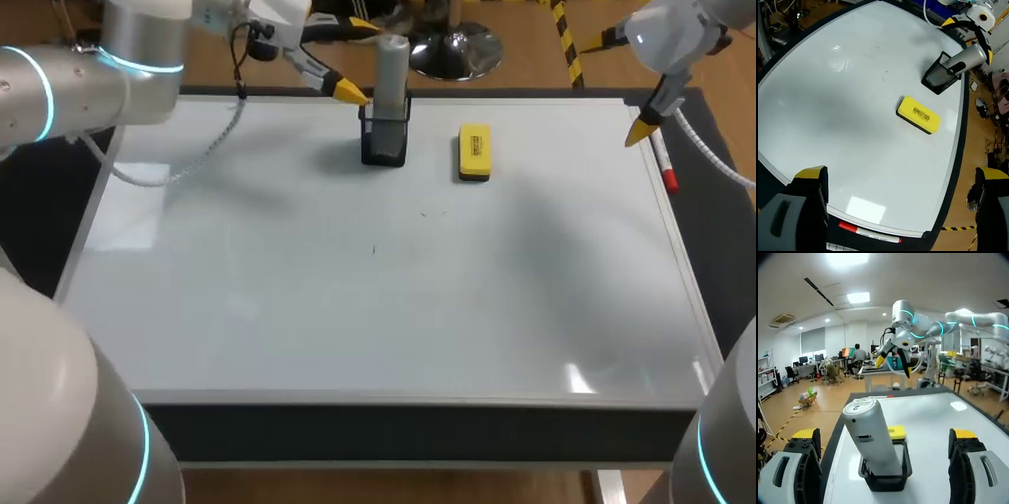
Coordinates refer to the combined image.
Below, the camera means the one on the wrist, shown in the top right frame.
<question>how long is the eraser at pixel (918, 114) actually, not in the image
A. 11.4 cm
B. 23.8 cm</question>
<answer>A</answer>
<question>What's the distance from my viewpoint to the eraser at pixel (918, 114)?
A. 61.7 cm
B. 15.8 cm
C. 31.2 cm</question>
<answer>C</answer>
